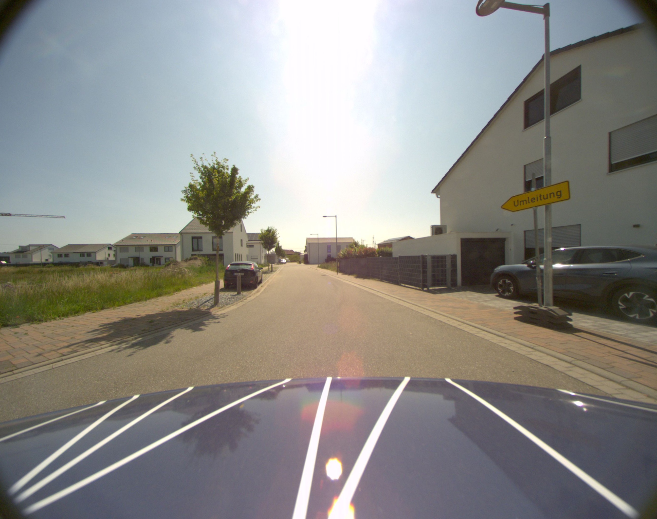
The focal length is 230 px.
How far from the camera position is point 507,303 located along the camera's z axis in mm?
7116

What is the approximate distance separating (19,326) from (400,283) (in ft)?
41.8

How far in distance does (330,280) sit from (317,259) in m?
49.8

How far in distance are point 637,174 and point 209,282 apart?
20121 millimetres

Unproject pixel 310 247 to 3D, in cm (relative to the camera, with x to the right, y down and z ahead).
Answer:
(-562, -413, 6624)

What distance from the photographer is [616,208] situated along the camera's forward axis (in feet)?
23.9

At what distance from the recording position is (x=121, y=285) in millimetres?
10119

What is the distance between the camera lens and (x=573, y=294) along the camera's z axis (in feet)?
18.2

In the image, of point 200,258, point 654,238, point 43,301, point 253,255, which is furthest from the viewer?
point 253,255

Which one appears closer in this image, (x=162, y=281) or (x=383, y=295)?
(x=383, y=295)

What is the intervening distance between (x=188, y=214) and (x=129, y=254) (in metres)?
66.0

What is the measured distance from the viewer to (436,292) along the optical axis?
9.58m

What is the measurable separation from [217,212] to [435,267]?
8.87 metres

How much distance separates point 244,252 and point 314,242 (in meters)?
24.9

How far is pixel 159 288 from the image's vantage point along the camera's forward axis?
10.4 metres

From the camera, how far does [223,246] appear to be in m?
37.3

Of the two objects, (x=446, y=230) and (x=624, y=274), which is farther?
(x=446, y=230)

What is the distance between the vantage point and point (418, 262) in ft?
32.5

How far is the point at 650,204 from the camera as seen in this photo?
21.7 ft

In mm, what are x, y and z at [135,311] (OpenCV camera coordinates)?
(-6507, 1658, 7750)

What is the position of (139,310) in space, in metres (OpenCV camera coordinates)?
(-6.61, 1.66, 8.01)

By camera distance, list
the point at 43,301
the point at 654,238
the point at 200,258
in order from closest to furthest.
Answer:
the point at 654,238 → the point at 43,301 → the point at 200,258

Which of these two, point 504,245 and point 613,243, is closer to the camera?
point 613,243
